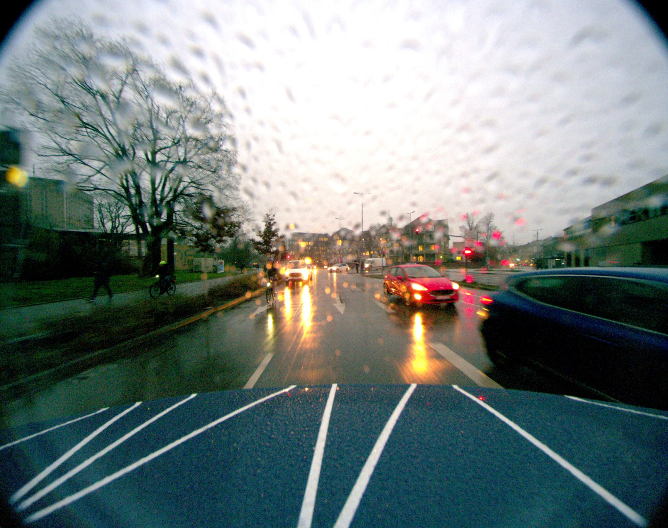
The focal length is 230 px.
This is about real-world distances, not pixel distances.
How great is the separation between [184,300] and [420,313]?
854cm

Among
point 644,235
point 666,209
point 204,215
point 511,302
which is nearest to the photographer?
point 511,302

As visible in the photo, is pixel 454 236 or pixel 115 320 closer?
pixel 115 320

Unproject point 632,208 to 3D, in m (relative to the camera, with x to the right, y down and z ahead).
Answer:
(26.48, -5.13, 20.92)

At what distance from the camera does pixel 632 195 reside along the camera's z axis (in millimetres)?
20861

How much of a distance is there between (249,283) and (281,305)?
15.9ft

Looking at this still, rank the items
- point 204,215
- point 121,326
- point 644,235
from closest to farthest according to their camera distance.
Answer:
point 121,326 < point 204,215 < point 644,235

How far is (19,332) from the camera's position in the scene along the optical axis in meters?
4.37

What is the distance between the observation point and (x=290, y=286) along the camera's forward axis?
19.1 m

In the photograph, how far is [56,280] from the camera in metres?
19.4

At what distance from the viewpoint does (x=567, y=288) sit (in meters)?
2.55

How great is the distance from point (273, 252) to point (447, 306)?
17.3 meters

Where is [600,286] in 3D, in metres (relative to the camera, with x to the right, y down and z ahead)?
(2.60, 0.19, 2.30)

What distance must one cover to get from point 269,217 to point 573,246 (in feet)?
135

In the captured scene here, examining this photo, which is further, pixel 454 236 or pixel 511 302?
pixel 454 236

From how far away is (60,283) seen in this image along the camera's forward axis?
16.5m

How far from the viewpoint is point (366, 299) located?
1067 cm

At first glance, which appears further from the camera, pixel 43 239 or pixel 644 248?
pixel 43 239

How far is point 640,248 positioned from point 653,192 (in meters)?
4.52

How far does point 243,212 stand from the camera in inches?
934

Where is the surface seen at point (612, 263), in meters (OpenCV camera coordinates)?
(27.96, -0.28, 23.62)

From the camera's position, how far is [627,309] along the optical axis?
1.99 metres

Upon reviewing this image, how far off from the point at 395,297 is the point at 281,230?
15133 millimetres
